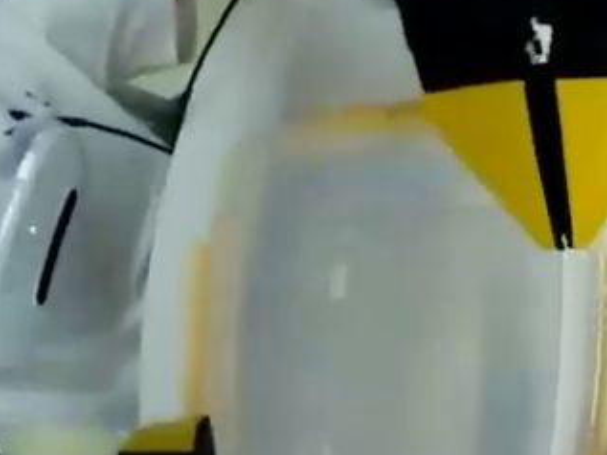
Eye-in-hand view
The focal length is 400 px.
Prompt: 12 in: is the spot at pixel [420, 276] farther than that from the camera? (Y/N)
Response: N

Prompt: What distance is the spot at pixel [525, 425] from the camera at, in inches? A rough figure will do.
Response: 5 in

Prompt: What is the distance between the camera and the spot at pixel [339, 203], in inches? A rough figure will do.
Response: 8 in

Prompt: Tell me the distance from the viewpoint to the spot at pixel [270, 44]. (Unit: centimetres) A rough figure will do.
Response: 26 cm

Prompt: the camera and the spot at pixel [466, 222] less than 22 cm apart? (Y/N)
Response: Y

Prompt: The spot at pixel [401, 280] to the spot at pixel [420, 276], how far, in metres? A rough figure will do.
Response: 0.01 m

